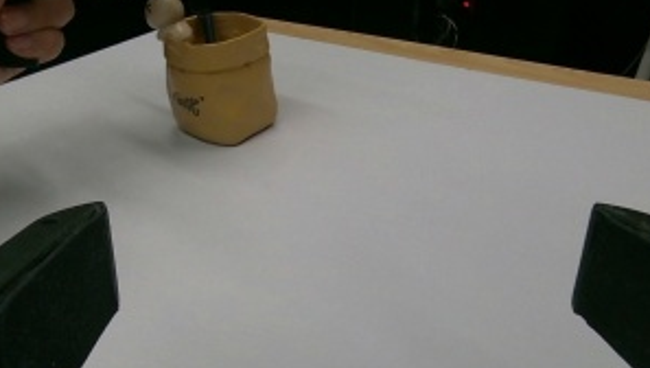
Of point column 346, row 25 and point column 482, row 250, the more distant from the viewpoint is point column 346, row 25.
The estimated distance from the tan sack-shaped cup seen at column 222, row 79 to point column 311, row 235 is 13.2 centimeters.
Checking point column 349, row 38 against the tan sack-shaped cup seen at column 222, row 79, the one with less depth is the tan sack-shaped cup seen at column 222, row 79.
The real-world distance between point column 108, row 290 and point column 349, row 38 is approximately 55.4 centimeters.
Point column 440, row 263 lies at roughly 23.6 centimeters from the camera.
